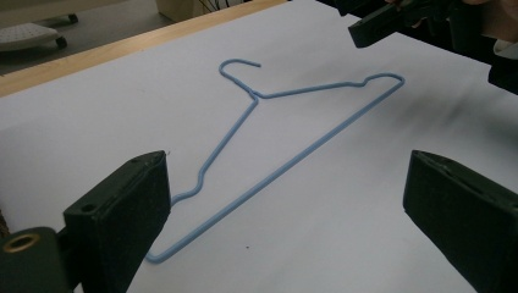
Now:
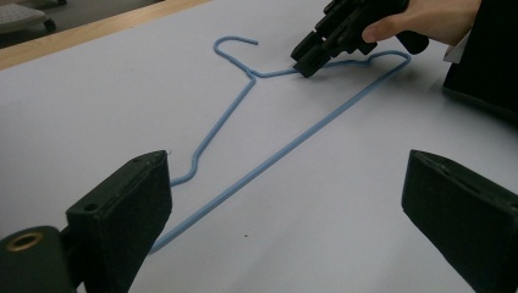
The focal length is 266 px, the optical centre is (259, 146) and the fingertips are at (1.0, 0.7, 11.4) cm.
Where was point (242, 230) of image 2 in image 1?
[245, 241]
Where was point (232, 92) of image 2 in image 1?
[236, 112]
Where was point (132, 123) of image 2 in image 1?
[142, 141]
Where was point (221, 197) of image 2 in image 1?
[225, 210]
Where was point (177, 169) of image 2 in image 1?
[183, 183]
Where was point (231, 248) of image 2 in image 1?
[233, 259]
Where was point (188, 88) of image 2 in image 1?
[195, 108]
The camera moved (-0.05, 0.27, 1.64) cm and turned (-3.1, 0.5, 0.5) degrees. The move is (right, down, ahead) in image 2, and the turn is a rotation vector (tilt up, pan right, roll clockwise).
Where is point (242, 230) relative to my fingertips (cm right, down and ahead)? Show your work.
Same point in image 1: (245, 241)
Lens distortion: small
Without the rotation = (245, 241) rotated by (3.1, -0.5, -0.5) degrees = (244, 225)
Shift in y = 225 - 230 = -5 px, too small to triangulate
Depth by eye: about 20.2 cm
Right of the camera = (x - centre x) * depth / focal length = (242 - 259) * 20.2 / 266 = -1.3 cm
Down from the camera = (y - centre y) * depth / focal length = (230 - 146) * 20.2 / 266 = 6.4 cm
Offset = (right, down, depth) - fingertips = (-1.3, 6.4, 20.2) - (1.0, 0.7, 11.4) = (-2.3, 5.7, 8.8) cm
If I closed now, would that point be between the fingertips? no
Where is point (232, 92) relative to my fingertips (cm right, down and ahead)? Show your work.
Same point in image 1: (236, 112)
Lens distortion: small
Without the rotation = (236, 112) rotated by (3.1, -0.5, -0.5) degrees = (233, 97)
Shift in y = 97 - 92 = 5 px, too small to triangulate
Depth by eye: about 30.3 cm
Right of the camera = (x - centre x) * depth / focal length = (232 - 259) * 30.3 / 266 = -3.1 cm
Down from the camera = (y - centre y) * depth / focal length = (92 - 146) * 30.3 / 266 = -6.2 cm
Offset = (right, down, depth) - fingertips = (-3.1, -6.2, 30.3) - (1.0, 0.7, 11.4) = (-4.1, -6.9, 18.9) cm
If I closed now, would that point be between the fingertips? no
